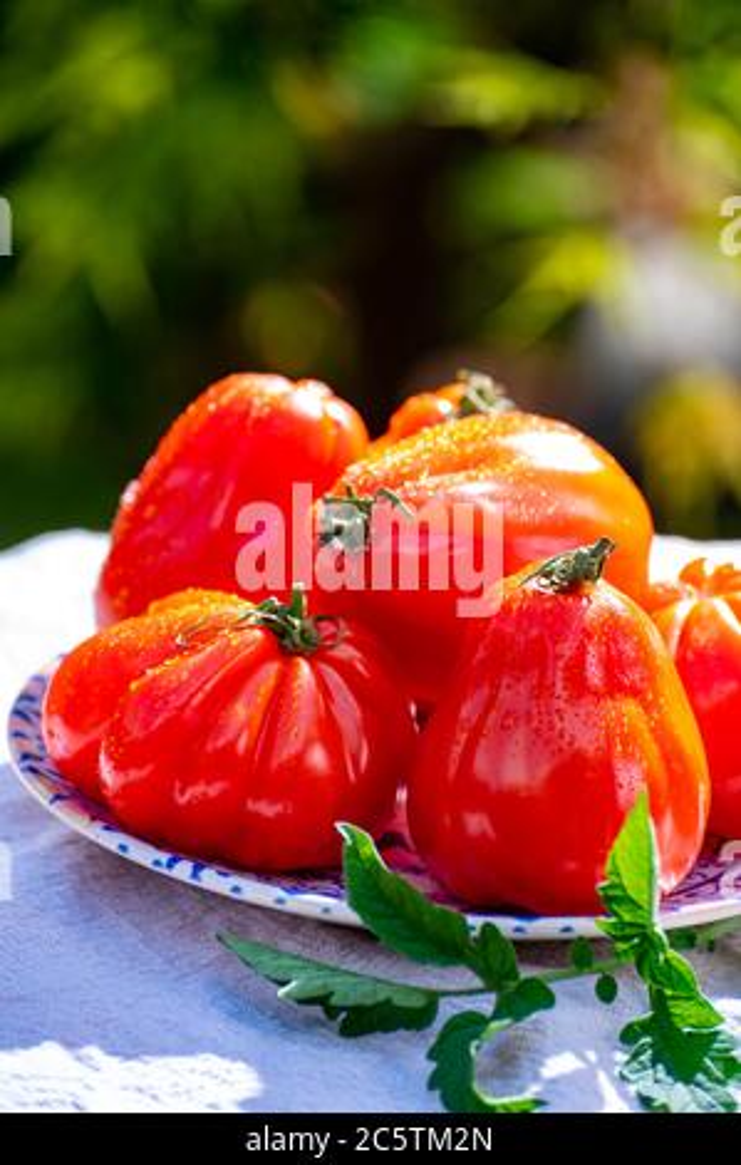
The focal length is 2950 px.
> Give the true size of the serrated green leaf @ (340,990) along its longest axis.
60mm
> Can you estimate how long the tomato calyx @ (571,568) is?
28mm
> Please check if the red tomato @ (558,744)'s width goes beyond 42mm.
yes
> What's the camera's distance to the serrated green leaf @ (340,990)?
784mm
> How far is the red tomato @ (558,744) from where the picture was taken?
815mm
